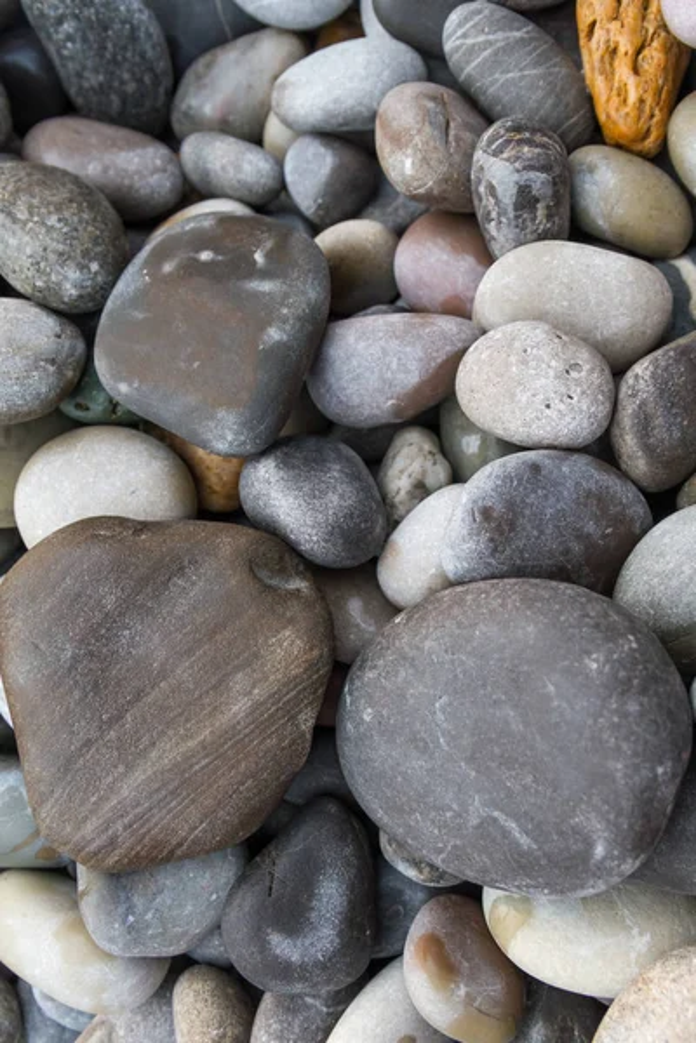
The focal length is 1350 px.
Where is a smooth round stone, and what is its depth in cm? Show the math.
Location: (460, 718)
Endpoints: (345, 697), (679, 770)
Apparent size = sqrt((679 - 345)**2 + (770 - 697)**2) = 342 px
Physical size ~ 9.5 cm
Distance from the camera = focal length * physical size / apparent size = 1350 * 9.5 / 342 = 37.5 cm
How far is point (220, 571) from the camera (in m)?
0.42
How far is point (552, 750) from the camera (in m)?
0.37
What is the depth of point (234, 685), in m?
0.41
